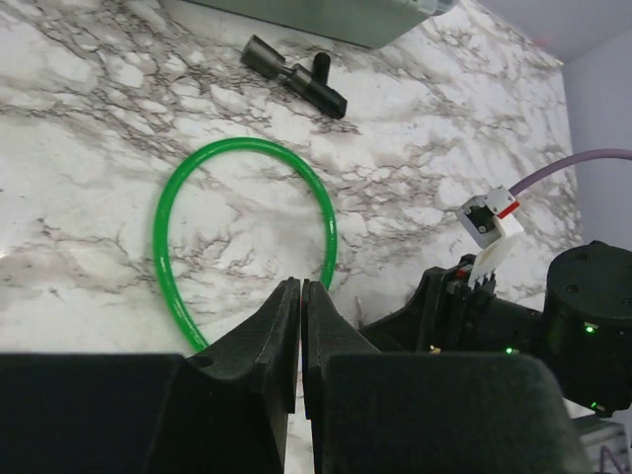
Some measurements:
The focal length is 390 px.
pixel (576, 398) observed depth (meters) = 0.265
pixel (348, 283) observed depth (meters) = 0.427
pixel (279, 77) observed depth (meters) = 0.411
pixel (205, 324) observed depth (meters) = 0.338
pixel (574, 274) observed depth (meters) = 0.234
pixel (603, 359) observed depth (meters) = 0.236
